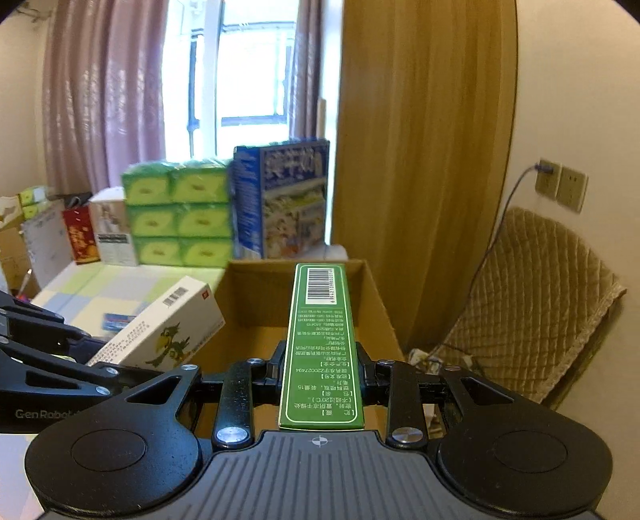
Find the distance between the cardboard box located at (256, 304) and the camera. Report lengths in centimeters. Around 47.7cm.
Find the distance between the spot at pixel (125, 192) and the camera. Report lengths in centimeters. Around 55.8cm.
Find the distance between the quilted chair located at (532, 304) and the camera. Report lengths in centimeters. Around 54.9cm.
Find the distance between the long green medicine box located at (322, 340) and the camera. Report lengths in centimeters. Around 11.5cm.
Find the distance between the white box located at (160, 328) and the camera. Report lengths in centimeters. Around 16.0cm.
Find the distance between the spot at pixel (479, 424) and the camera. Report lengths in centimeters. Around 5.5cm.
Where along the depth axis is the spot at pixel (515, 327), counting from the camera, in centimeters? Around 59.8cm.
